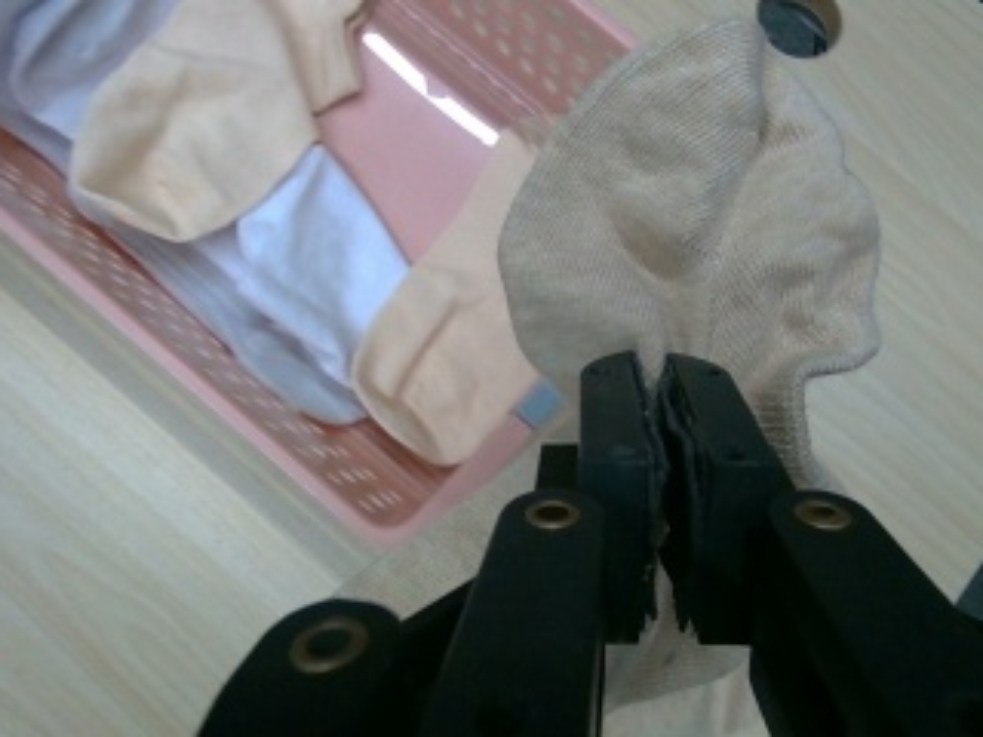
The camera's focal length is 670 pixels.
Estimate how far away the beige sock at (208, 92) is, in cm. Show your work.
Actual size ~ 7.9 cm
Endpoints: (153, 40), (287, 167)
Apparent size = sqrt((287 - 153)**2 + (167 - 40)**2) = 185 px
Distance from the camera = focal length * actual size / apparent size = 670 * 7.9 / 185 = 28.6 cm
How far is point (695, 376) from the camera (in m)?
0.10
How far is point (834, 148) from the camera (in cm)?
13.5
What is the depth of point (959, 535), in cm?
33.2
